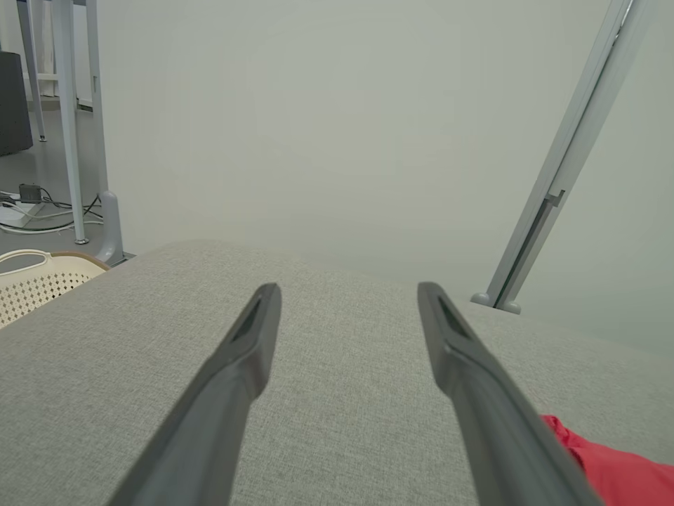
Q1. Who is nearer to the camera, pixel x=284, y=152 or pixel x=27, y=355?
(a) pixel x=284, y=152
(b) pixel x=27, y=355
A1. b

Q2. Who is nearer to the camera, pixel x=261, y=244 or pixel x=202, y=22?
(a) pixel x=202, y=22
(b) pixel x=261, y=244
A2. a

Q3. Who is nearer to the camera, pixel x=222, y=135 or pixel x=142, y=249?
(a) pixel x=142, y=249
(b) pixel x=222, y=135
A3. b

Q4. How far back from the lens is pixel x=325, y=77?
(a) 100.6 centimetres
(b) 146.7 centimetres
(c) 47.3 centimetres
(d) 69.0 centimetres
A4. d

Q5. How much is the distance from pixel x=222, y=135 to pixel x=142, y=249?
(a) 41.4 centimetres
(b) 67.3 centimetres
A5. a

Q6. What's the spatial distance between pixel x=202, y=22 and pixel x=27, y=355?
(a) 99.5 centimetres
(b) 68.8 centimetres
A6. b

Q7. Based on this photo, what's the distance between pixel x=284, y=152 and pixel x=261, y=244?
(a) 105.9 centimetres
(b) 23.2 centimetres
(c) 49.6 centimetres
A7. b

